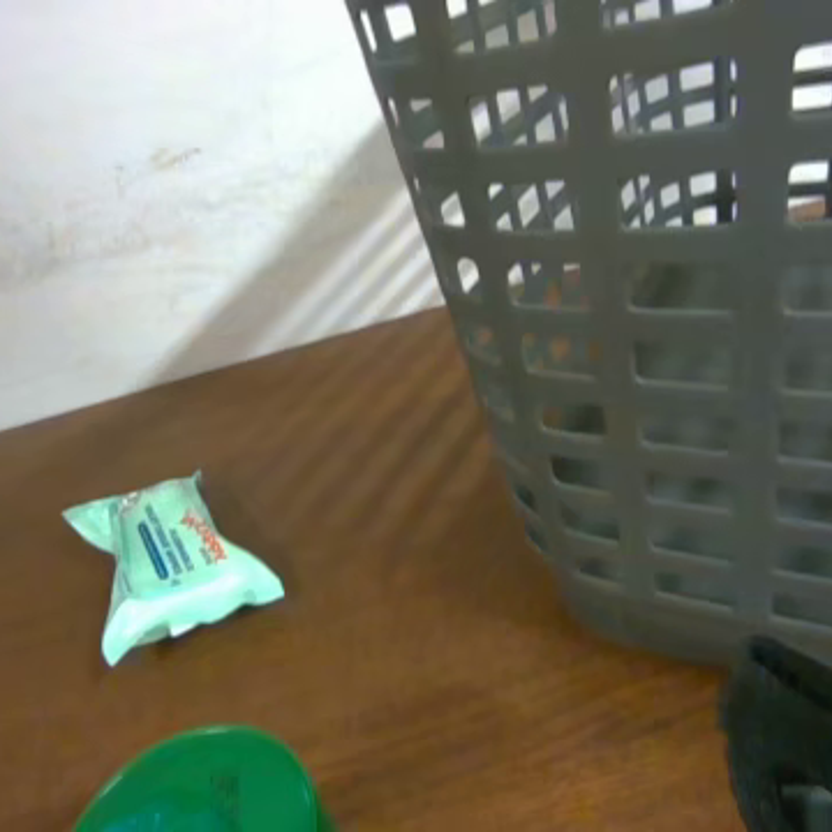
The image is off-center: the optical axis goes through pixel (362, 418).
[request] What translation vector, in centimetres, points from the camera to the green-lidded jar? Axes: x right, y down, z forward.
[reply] (-3.6, 9.2, 18.9)
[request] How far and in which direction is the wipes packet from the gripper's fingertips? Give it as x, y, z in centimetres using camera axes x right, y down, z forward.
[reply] (-8.1, 4.3, 26.0)
